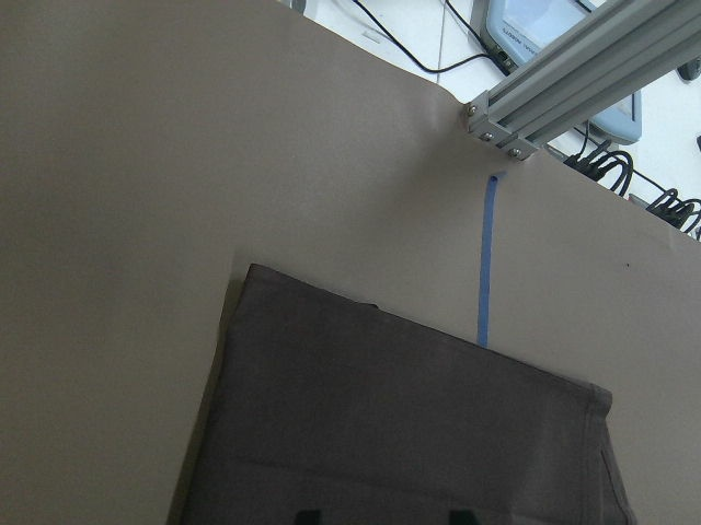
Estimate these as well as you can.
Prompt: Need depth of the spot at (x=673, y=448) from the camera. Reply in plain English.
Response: Looks like 0.459 m.

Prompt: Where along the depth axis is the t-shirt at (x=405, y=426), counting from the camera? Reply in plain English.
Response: 0.329 m, roughly.

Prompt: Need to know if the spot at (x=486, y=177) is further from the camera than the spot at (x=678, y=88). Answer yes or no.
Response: no

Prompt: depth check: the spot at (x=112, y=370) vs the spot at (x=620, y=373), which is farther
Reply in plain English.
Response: The spot at (x=620, y=373) is farther.

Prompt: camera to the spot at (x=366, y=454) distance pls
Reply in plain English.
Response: It's about 0.310 m away.

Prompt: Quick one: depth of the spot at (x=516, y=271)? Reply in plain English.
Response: Close to 0.421 m.

